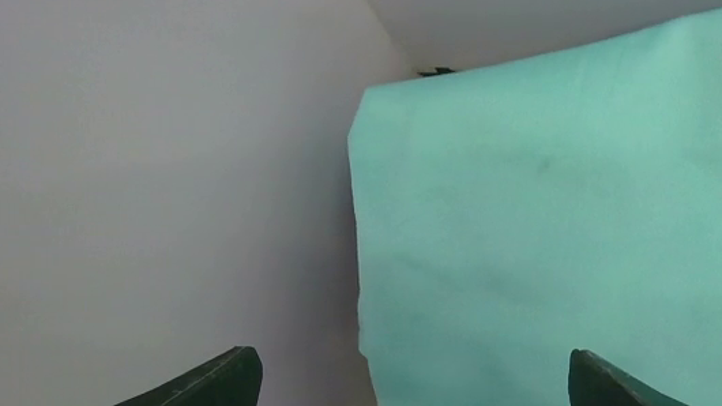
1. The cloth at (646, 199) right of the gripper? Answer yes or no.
yes
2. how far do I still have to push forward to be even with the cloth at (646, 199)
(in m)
0.092
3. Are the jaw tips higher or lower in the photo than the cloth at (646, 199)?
lower
